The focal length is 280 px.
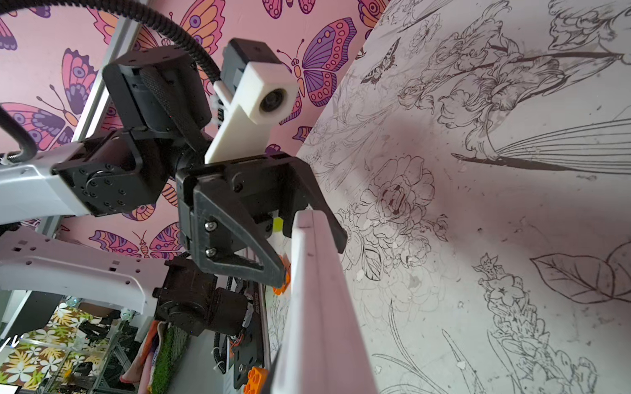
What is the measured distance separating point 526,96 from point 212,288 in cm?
45.3

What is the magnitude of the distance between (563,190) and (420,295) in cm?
12.2

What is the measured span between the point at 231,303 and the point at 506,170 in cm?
41.0

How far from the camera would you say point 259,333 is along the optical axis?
42.9 cm

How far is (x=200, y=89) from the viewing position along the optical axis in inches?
9.72

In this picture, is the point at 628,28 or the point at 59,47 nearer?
the point at 628,28

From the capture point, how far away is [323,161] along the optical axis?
511 mm

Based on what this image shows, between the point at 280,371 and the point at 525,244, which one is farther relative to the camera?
the point at 525,244

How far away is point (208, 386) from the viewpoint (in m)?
0.506

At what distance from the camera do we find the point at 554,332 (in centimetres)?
15.8

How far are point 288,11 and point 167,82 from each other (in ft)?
1.520

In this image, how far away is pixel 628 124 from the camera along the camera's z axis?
16.9cm

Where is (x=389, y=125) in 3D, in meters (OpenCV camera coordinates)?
(0.100, -0.090, 0.381)

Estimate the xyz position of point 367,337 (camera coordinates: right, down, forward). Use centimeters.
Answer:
(4.9, 12.3, 26.4)

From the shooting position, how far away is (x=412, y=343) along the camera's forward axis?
0.225 metres

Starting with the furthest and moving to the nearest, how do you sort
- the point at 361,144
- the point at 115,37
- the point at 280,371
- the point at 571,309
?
the point at 115,37 > the point at 361,144 > the point at 571,309 > the point at 280,371

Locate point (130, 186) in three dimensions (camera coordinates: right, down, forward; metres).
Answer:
(-0.171, -0.009, 0.261)

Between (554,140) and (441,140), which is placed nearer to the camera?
(554,140)

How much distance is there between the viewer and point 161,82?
0.719 feet

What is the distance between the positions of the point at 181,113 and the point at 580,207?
0.288m

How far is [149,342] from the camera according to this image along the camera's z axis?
2.502 feet

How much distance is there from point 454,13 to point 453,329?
35.9 cm

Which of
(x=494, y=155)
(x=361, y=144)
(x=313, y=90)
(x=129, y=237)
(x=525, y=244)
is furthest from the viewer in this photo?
(x=129, y=237)
